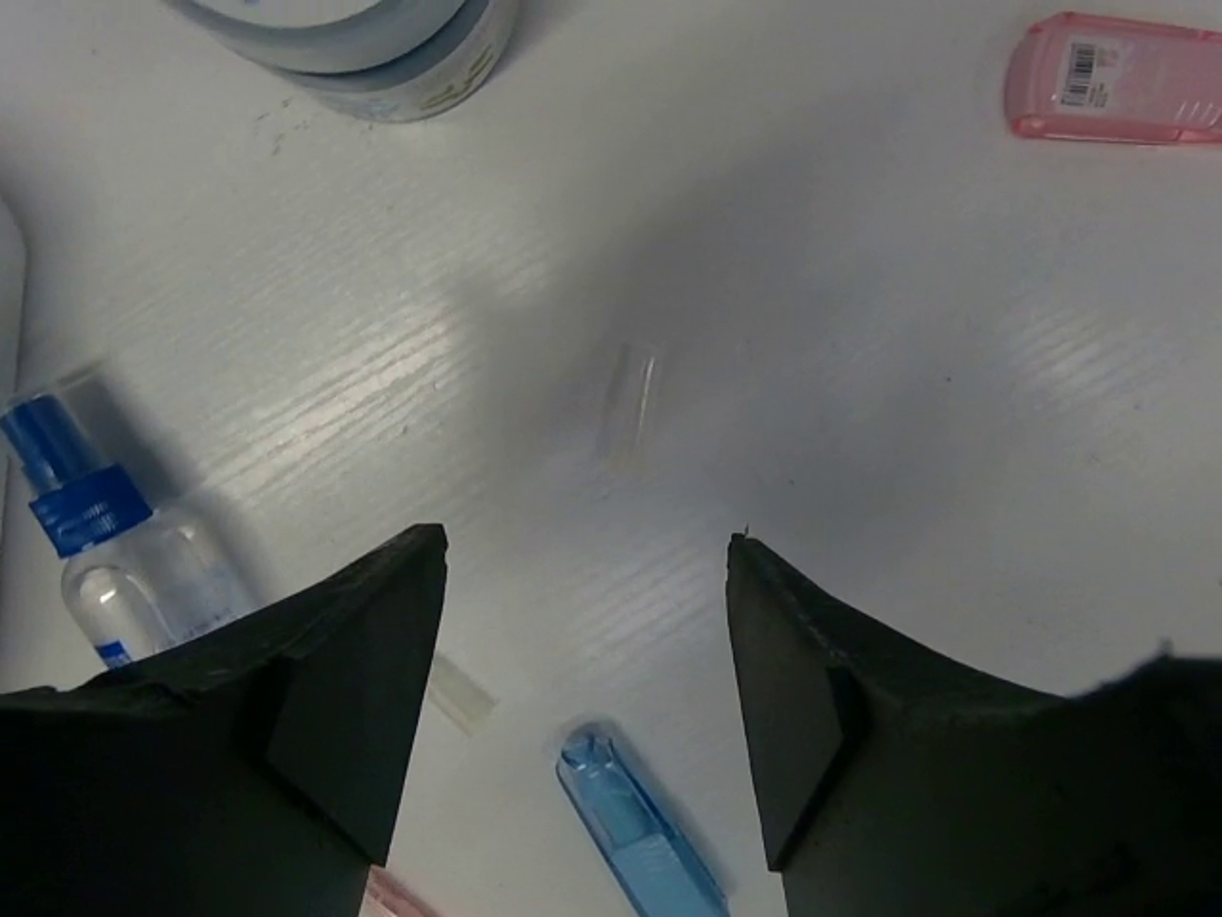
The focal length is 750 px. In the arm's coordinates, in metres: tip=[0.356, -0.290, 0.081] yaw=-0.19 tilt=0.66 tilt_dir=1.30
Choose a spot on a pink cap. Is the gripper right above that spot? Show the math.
Pink cap: pixel (1117, 77)
Spot straight below the gripper: (577, 476)
Offset right in the image: about 0.126 m
Offset up in the image: about 0.101 m
Image right, in the arm's axes = (cos(yaw), sin(yaw)) = (cos(-0.19), sin(-0.19)) = (0.982, -0.189)
Image up, in the arm's axes = (-sin(yaw), cos(yaw)) = (0.189, 0.982)
Move = offset right * image right + offset up * image up = 0.126 * (0.982, -0.189) + 0.101 * (0.189, 0.982) = (0.143, 0.075) m
New position = tip + move = (0.356, -0.290) + (0.143, 0.075) = (0.499, -0.215) m
Length of the move = sqrt(0.143^2 + 0.075^2) = 0.161 m
Lined up (within 0.02 m)? 0.161 >= 0.02, so no
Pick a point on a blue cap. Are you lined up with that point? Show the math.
Blue cap: pixel (640, 835)
Spot straight below the gripper: (577, 476)
Offset right in the image: about 0.019 m
Offset up in the image: about -0.113 m
Image right, in the arm's axes = (cos(yaw), sin(yaw)) = (cos(-0.19), sin(-0.19)) = (0.982, -0.189)
Image up, in the arm's axes = (-sin(yaw), cos(yaw)) = (0.189, 0.982)
Move = offset right * image right + offset up * image up = 0.019 * (0.982, -0.189) + (-0.113) * (0.189, 0.982) = (-0.003, -0.115) m
New position = tip + move = (0.356, -0.290) + (-0.003, -0.115) = (0.353, -0.405) m
Length of the move = sqrt((-0.003)^2 + (-0.115)^2) = 0.115 m
Lined up (within 0.02 m)? 0.115 >= 0.02, so no
